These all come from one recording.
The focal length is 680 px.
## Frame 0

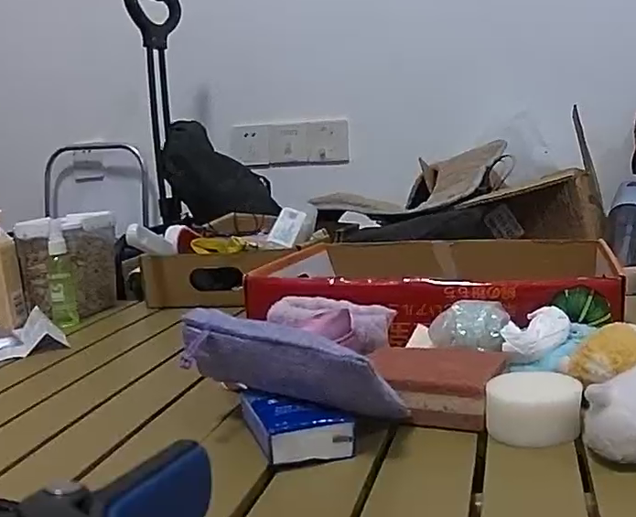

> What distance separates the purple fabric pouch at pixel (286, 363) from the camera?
The camera is 39.4 centimetres from the purple fabric pouch at pixel (286, 363).
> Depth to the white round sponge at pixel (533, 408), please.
Approximately 38.0 centimetres.
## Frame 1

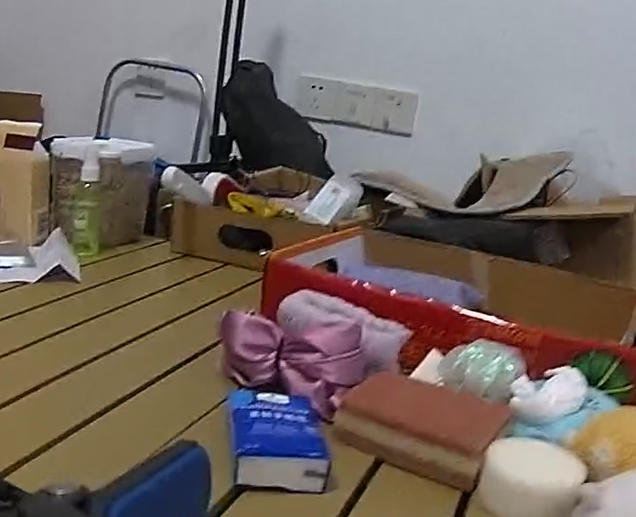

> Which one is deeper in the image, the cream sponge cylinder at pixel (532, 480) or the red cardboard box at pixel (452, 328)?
The red cardboard box is more distant.
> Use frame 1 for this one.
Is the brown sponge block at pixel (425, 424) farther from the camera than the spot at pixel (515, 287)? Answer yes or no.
no
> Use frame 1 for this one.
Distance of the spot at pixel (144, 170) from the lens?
It's 85.4 centimetres away.
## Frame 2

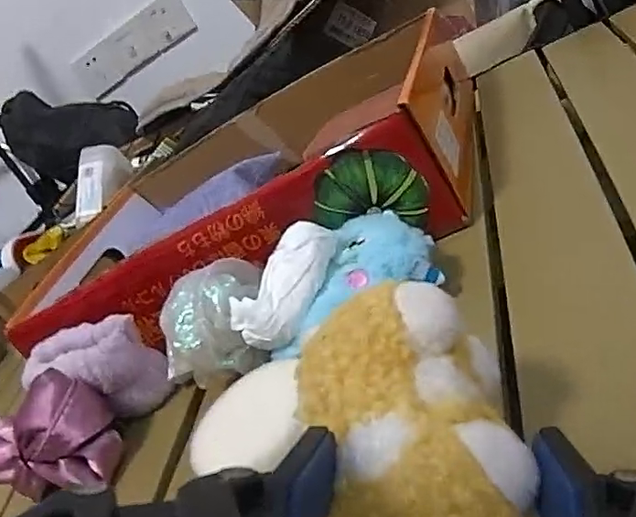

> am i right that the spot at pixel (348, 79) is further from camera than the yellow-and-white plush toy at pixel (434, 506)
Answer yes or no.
yes
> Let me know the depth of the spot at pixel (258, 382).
Somewhere near 25.8 centimetres.
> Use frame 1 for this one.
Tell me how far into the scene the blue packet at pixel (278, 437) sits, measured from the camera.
36.9 centimetres.
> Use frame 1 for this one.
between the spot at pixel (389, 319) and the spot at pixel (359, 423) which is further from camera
I'd go with the spot at pixel (389, 319).
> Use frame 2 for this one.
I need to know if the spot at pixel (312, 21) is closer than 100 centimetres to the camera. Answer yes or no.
yes
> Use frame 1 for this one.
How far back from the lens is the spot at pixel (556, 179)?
Depth: 102.2 centimetres.
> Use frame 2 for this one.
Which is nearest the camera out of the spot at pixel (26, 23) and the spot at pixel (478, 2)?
The spot at pixel (478, 2).
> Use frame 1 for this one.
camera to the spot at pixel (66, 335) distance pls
Somewhere near 54.2 centimetres.
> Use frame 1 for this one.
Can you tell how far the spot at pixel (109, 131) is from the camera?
159.4 centimetres from the camera.
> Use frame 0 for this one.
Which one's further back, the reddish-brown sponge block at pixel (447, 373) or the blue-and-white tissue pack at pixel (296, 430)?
The reddish-brown sponge block is further.
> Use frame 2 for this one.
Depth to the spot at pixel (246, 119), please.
I'd estimate 56.9 centimetres.
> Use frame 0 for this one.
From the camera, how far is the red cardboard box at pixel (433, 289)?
The depth is 54.6 centimetres.
